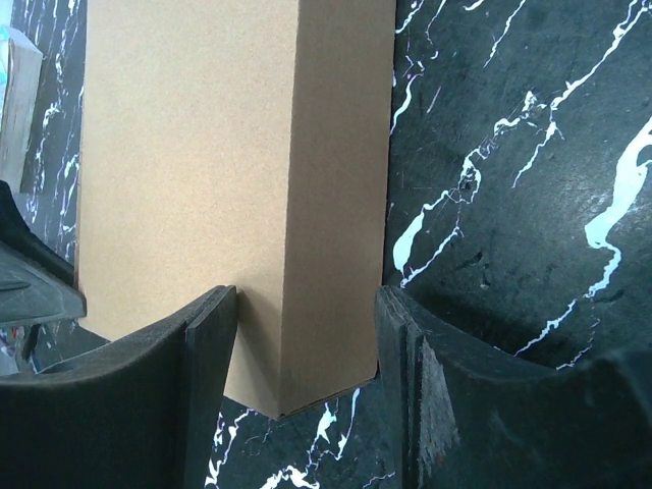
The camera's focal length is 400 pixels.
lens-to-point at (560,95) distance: 137 mm
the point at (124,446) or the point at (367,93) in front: the point at (124,446)
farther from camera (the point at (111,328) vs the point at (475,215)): the point at (111,328)
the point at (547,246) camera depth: 139 mm
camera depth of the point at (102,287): 223 mm
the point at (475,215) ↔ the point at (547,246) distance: 28 mm
